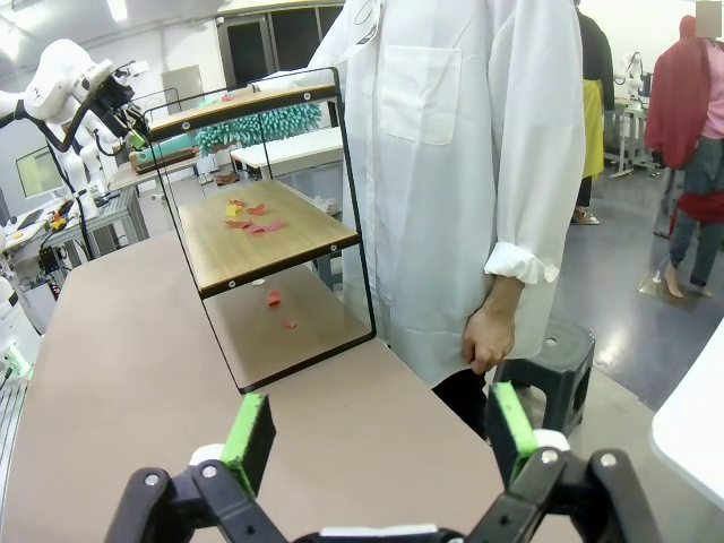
Prompt: Along the viewing direction, how far away is the table at (123, 372)?
1) 1343 millimeters
2) 2066 millimeters
3) 567 millimeters
4) 873 millimeters
Response: 3

Prompt: Is pixel (154, 28) more distant from the camera than 2000 millimeters?
1) Yes
2) No
Response: 1

Prompt: What's the depth to pixel (88, 344)?
1) 297 millimeters
2) 650 millimeters
3) 1424 millimeters
Response: 2

Prompt: distance from camera to pixel (501, 59)?
1) 311 millimeters
2) 624 millimeters
3) 441 millimeters
4) 220 millimeters
Response: 3

Prompt: How far into the scene is pixel (709, 252), counting from the camera?
1) 1518 millimeters
2) 957 millimeters
3) 2408 millimeters
Response: 1

Prompt: Distance of pixel (431, 194) from the lens?
1) 352 millimeters
2) 140 millimeters
3) 222 millimeters
4) 558 millimeters
Response: 4

Prompt: how far is the table at (123, 372) from pixel (154, 28) in real life
1) 2757 millimeters
2) 6016 millimeters
Response: 2

Prompt: Identify the one closer to the camera: pixel (59, 216) or pixel (344, 480).
1) pixel (59, 216)
2) pixel (344, 480)
Response: 2

